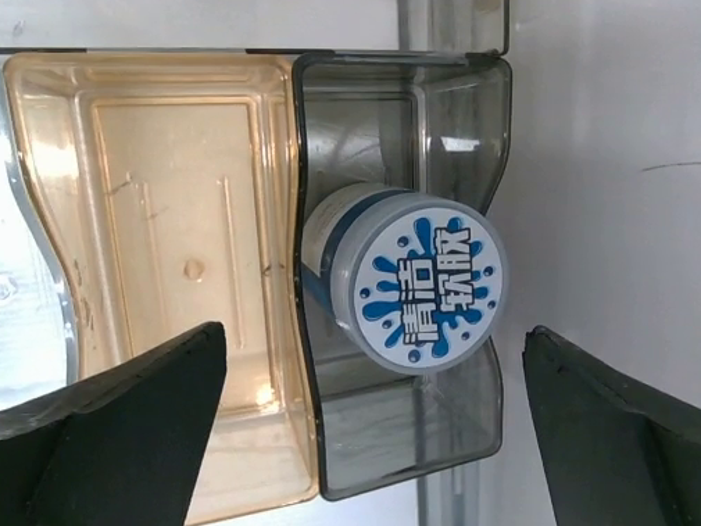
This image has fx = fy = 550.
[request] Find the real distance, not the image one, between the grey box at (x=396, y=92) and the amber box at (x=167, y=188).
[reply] 4.2 in
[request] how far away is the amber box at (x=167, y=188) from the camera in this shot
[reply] 9.1 in
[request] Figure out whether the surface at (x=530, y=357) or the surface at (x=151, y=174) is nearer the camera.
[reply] the surface at (x=530, y=357)
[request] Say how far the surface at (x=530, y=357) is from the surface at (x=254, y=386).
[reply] 6.2 in
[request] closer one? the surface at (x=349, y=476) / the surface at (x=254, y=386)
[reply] the surface at (x=349, y=476)
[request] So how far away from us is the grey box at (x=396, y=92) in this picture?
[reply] 9.5 in
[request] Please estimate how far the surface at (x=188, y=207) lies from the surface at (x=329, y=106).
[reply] 2.9 in
